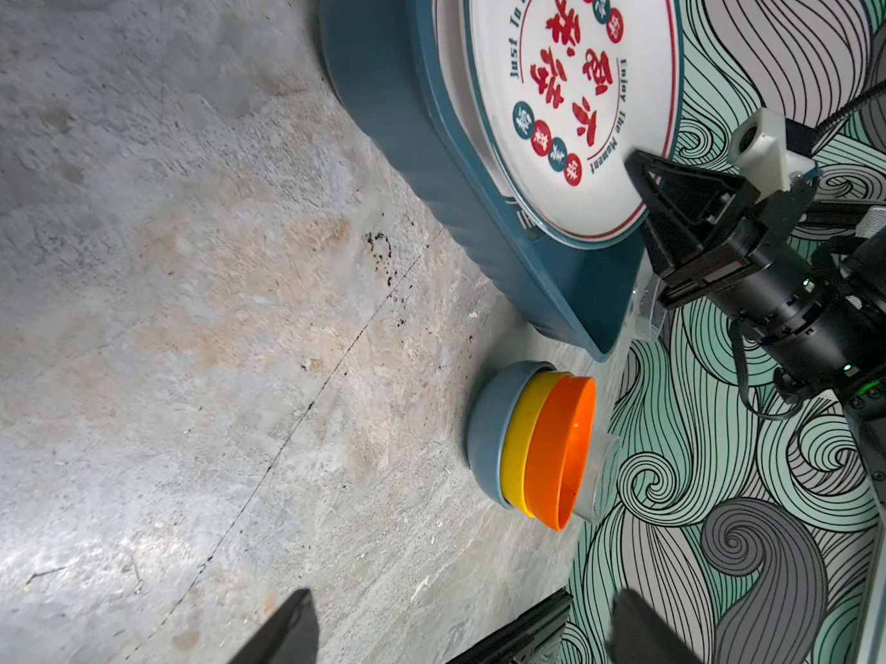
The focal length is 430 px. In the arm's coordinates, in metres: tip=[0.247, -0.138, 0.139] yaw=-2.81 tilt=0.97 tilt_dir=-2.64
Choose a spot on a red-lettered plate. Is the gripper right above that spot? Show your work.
Red-lettered plate: pixel (574, 32)
Where the gripper would land: (170, 436)
Offset right in the image ≈ 0.231 m
Offset up in the image ≈ 0.170 m
Image right, in the arm's axes = (cos(yaw), sin(yaw)) = (cos(-2.81), sin(-2.81)) = (-0.946, -0.326)
Image up, in the arm's axes = (-sin(yaw), cos(yaw)) = (0.326, -0.946)
Move = offset right × image right + offset up × image up = 0.231 × (-0.946, -0.326) + 0.170 × (0.326, -0.946) = (-0.163, -0.236) m
Goal = tip + move = (0.247, -0.138) + (-0.163, -0.236) = (0.084, -0.374) m
Distance to move = √((-0.163)² + (-0.236)²) = 0.287 m
Lined up (within 0.02 m)? 0.287 ≥ 0.02, so no
